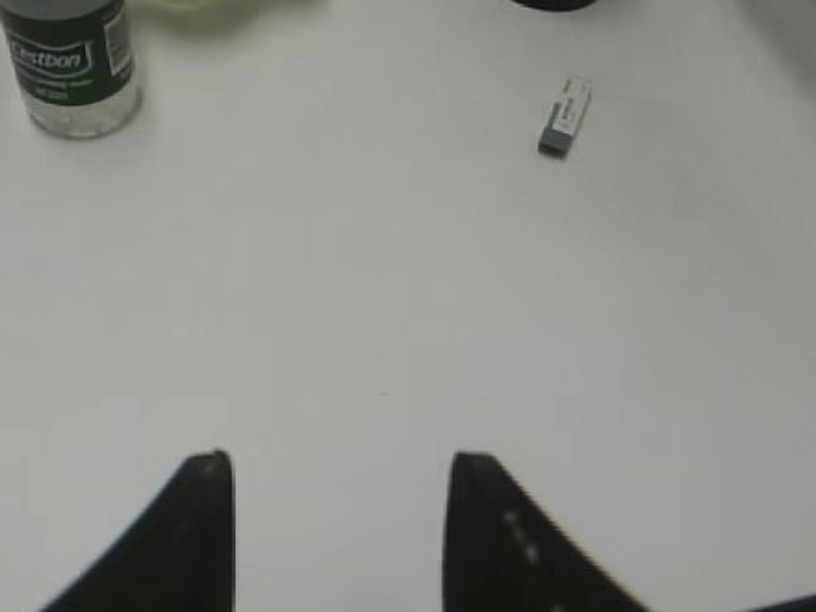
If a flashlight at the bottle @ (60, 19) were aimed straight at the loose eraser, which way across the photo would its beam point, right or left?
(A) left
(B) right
B
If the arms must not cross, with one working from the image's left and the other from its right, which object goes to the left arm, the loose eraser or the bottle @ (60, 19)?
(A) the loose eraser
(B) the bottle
B
